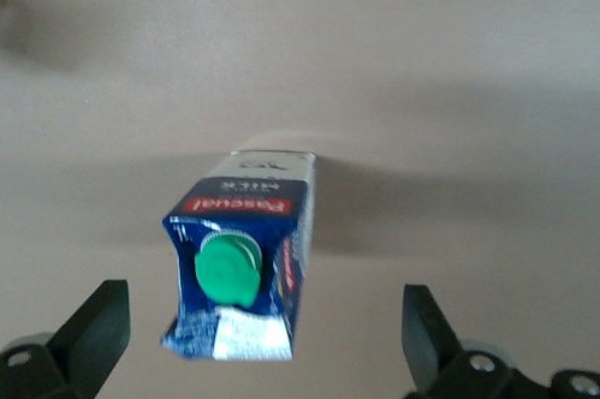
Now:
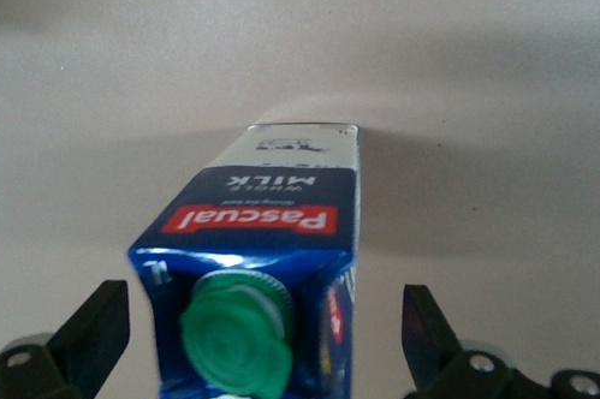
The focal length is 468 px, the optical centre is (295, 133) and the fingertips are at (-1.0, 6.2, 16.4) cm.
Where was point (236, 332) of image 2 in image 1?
[228, 266]
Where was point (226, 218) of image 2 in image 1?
[222, 204]
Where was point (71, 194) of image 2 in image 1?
[85, 201]
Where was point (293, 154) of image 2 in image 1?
[265, 170]
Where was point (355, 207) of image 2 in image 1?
[305, 205]
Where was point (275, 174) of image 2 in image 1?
[253, 182]
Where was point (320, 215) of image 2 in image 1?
[280, 205]
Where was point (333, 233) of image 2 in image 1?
[288, 214]
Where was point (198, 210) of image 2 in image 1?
[204, 200]
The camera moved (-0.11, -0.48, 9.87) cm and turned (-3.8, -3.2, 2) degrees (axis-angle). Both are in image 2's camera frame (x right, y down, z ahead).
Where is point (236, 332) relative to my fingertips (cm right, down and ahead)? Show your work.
Same point in image 1: (228, 266)
Lens distortion: small
Corrected for the turn = (228, 266) rotated by (3.8, 3.2, -2) degrees = (259, 234)
Disparity in y = 234 − 332 = -98 px
Pixels from centre = 234 − 133 = 101 px
Depth = (focal length × move down − pixels from centre × move ahead) / disparity = (468 × (-0.48) − 101 × 9.87) / (-98) = (-224.64 − 996.87) / (-98) = -1221.51 / (-98) = 12.5 cm
Right of the camera = (x − centre x) × depth / focal length = (236 − 295) × 12.5 / 468 = -1.6 cm
Down from the camera = (y − centre y) × depth / focal length = (332 − 133) × 12.5 / 468 = 5.3 cm
From the fingertips = (right, down, depth) − fingertips = (-1.6, 5.3, 12.5) − (-1.0, 6.2, 16.4) = (-0.6, -0.9, -3.9) cm
Between the fingers? maybe
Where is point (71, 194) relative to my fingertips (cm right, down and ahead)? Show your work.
Same point in image 1: (85, 201)
Lens distortion: small
Corrected for the turn = (85, 201) rotated by (3.8, 3.2, -2) degrees = (119, 175)
Disparity in x = 119 − 71 = 48 px
Pixels from centre = 119 − 295 = -176 px
Depth = (focal length × move right − pixels from centre × move ahead) / disparity = (468 × (-0.11) − (-176) × 9.87) / 48 = (-51.48 − (-1737.12)) / 48 = 1685.64 / 48 = 35.1 cm
Right of the camera ≈ -17.0 cm
Down from the camera ≈ 4.6 cm
From the fingertips = (right, down, depth) − fingertips = (-17.0, 4.6, 35.1) − (-1.0, 6.2, 16.4) = (-16.0, -1.6, 18.7) cm
Between the fingers? no
